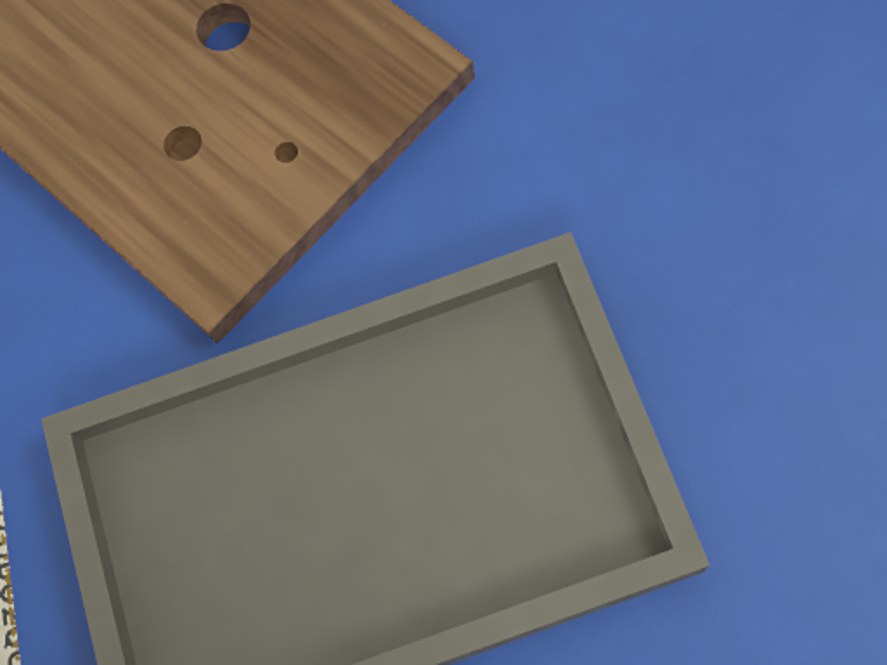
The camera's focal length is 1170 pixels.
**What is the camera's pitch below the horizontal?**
71°

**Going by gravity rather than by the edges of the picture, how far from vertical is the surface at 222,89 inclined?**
90°

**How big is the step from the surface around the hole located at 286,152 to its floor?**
0.006 m

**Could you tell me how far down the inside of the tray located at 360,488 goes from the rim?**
0.009 m

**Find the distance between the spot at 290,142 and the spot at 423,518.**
0.124 m

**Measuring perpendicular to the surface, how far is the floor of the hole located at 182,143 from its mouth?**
0.007 m

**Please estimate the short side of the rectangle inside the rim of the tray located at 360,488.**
0.086 m

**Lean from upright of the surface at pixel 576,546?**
90°

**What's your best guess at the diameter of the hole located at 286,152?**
0.007 m

